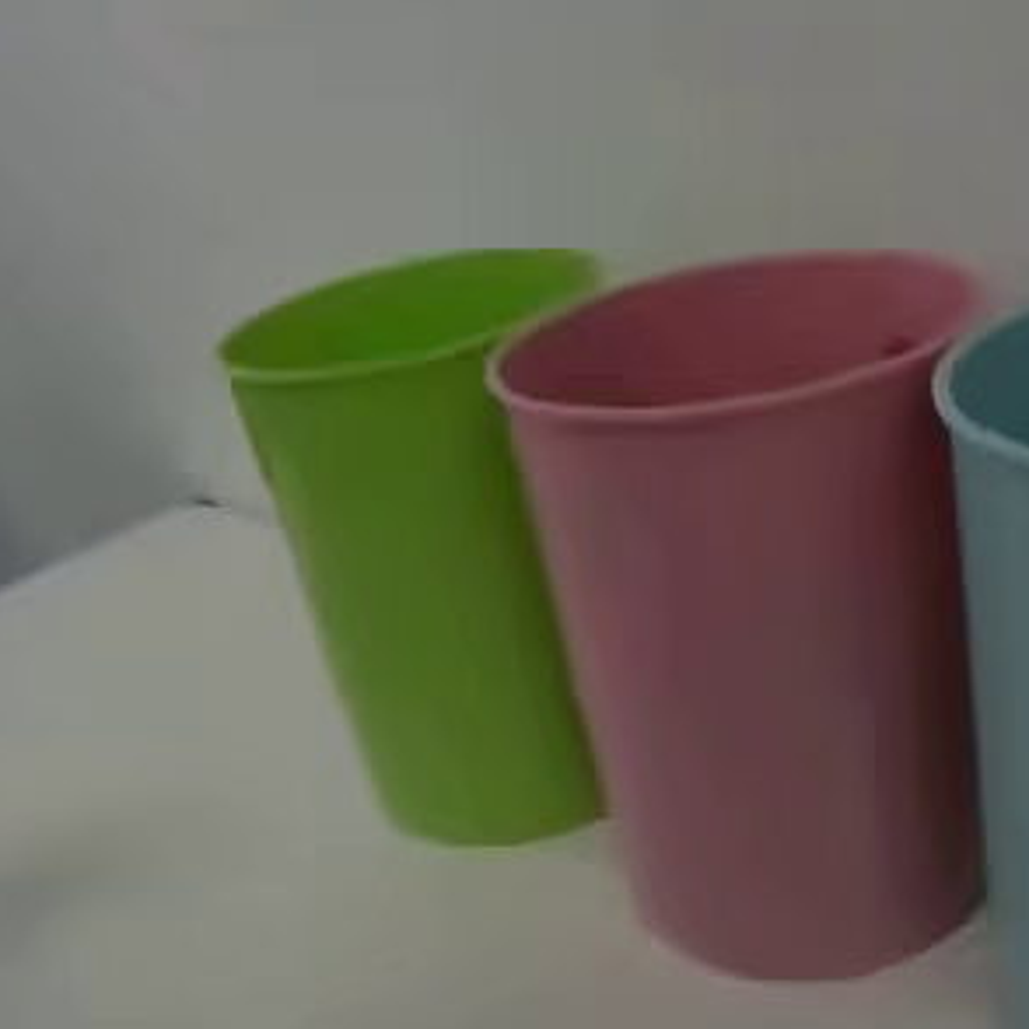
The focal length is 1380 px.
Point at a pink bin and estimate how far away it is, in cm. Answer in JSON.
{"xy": [750, 537], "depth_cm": 40.8}
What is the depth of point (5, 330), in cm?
117.0
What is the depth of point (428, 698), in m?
0.57
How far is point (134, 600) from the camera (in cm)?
94.5
